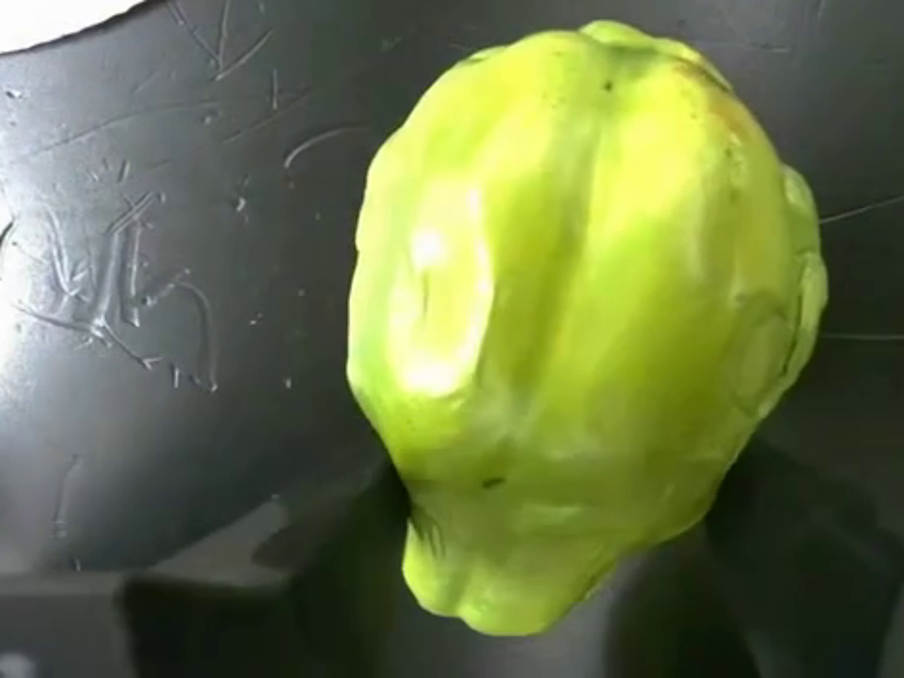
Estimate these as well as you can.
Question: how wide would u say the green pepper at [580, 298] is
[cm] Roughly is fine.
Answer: 7

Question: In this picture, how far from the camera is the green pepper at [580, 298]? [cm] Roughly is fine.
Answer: 7

